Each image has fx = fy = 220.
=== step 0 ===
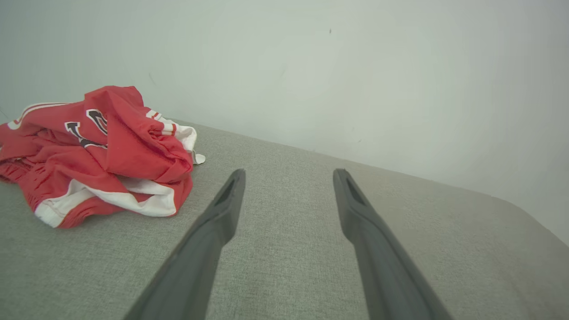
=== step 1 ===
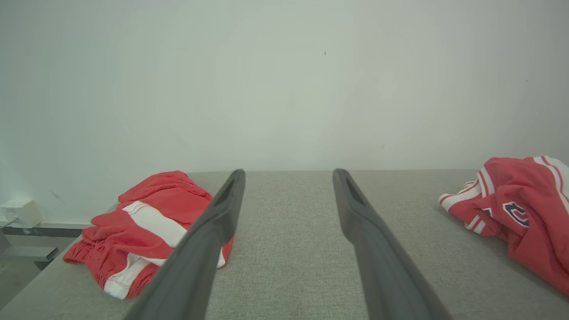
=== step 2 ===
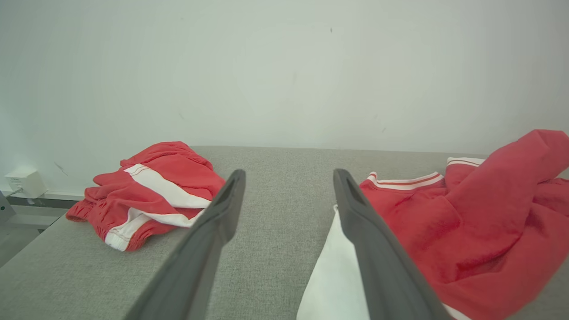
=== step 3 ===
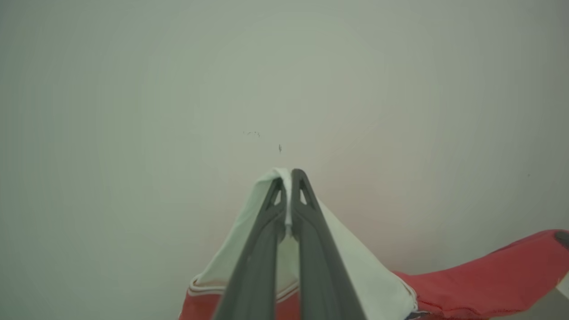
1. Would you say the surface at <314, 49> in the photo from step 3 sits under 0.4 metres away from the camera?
Yes.
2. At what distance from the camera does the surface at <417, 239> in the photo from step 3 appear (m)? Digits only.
0.371
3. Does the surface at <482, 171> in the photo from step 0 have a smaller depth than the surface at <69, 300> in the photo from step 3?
No.
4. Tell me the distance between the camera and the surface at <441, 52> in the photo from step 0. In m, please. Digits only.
0.538
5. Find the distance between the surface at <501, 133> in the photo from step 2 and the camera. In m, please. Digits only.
0.617
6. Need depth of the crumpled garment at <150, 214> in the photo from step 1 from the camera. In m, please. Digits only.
0.275
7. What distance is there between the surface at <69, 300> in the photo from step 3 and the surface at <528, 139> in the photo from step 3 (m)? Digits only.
0.791
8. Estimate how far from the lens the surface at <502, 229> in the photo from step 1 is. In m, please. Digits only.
0.254
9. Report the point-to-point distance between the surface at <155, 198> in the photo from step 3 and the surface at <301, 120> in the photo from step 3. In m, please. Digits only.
0.198
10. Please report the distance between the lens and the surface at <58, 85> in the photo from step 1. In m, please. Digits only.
0.563
